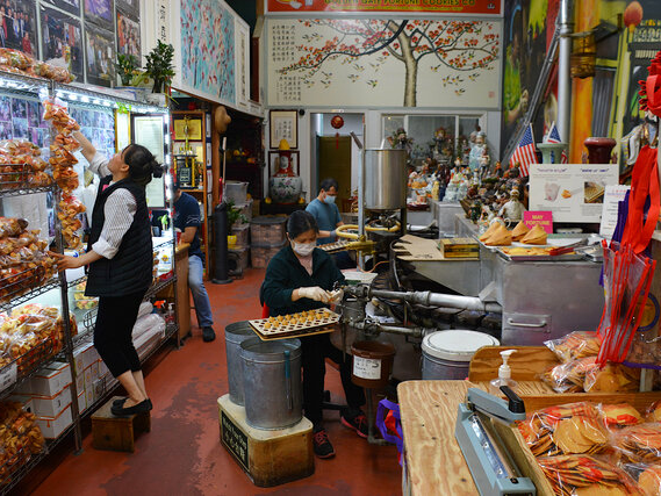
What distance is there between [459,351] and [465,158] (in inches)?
309

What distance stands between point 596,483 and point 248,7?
405 inches

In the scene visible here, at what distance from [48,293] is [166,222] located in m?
1.52

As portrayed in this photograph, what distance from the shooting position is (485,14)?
986 cm

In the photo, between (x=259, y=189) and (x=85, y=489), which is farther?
(x=259, y=189)

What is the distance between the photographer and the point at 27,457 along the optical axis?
2.93 m

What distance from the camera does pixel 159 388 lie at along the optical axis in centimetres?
429

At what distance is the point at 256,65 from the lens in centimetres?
994

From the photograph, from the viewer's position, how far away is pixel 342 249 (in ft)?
13.2

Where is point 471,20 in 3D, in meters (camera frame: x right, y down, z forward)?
(2.39, -3.87, 9.89)

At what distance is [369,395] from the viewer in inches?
131

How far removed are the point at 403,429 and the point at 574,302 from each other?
3.80ft

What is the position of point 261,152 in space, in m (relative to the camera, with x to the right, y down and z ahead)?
(-1.18, -1.64, 10.02)

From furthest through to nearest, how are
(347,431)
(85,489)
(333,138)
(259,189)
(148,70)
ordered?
1. (333,138)
2. (259,189)
3. (148,70)
4. (347,431)
5. (85,489)

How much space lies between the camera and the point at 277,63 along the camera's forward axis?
10.0 meters

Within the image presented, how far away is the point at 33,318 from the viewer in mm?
3118

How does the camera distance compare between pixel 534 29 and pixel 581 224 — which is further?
pixel 534 29

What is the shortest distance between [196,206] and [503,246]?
3.59m

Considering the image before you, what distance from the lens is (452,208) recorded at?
563cm

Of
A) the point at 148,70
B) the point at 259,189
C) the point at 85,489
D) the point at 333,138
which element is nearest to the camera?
the point at 85,489

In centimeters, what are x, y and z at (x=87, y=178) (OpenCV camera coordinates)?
(-177, -51, 423)

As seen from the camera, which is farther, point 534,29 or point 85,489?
point 534,29

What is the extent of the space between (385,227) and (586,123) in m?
3.12
